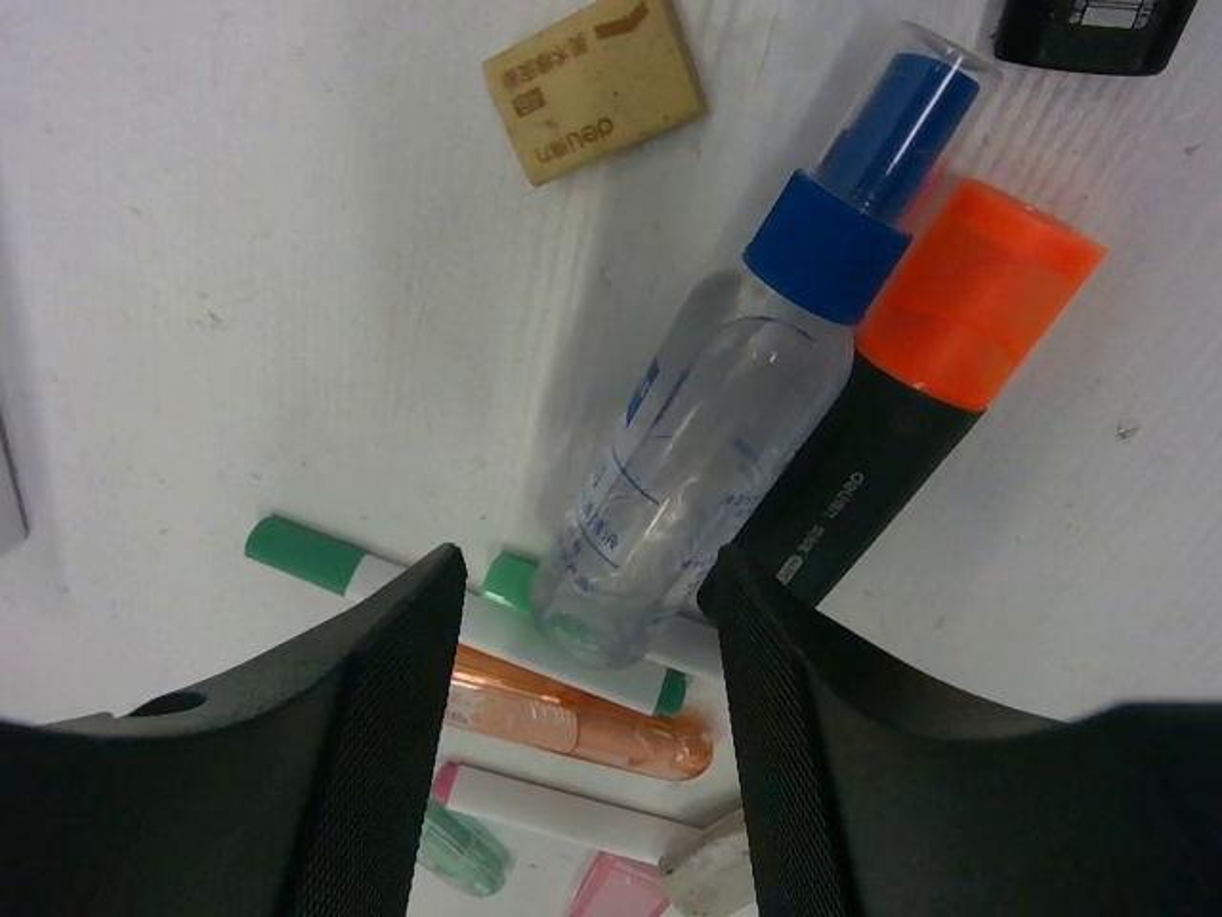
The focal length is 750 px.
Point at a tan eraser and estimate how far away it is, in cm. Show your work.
Pixel: (604, 81)
Edges: (504, 120), (683, 44)
Span in the image = √((683 − 504)² + (120 − 44)²) = 194 px
Actual span ≈ 3.2 cm
Depth = focal length × actual span / span in the image = 750 × 3.2 / 194 = 12.4 cm
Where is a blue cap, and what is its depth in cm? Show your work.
Pixel: (821, 253)
Edges: (766, 218), (881, 287)
Span in the image = √((881 − 766)² + (287 − 218)²) = 134 px
Actual span ≈ 2.1 cm
Depth = focal length × actual span / span in the image = 750 × 2.1 / 134 = 11.8 cm
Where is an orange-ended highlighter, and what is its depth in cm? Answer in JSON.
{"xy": [978, 291], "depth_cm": 12.0}
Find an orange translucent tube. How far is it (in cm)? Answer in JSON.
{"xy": [506, 702], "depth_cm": 20.0}
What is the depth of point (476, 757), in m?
0.236
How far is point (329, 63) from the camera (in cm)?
13.9
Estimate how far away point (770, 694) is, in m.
0.087
